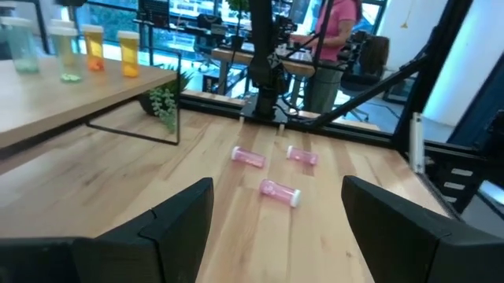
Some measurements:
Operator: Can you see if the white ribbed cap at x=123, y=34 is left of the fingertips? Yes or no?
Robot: yes
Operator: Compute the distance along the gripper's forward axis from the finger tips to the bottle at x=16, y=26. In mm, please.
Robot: Close to 229 mm.
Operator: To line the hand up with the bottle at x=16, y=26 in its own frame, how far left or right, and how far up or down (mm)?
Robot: Move 290 mm left and 84 mm up.
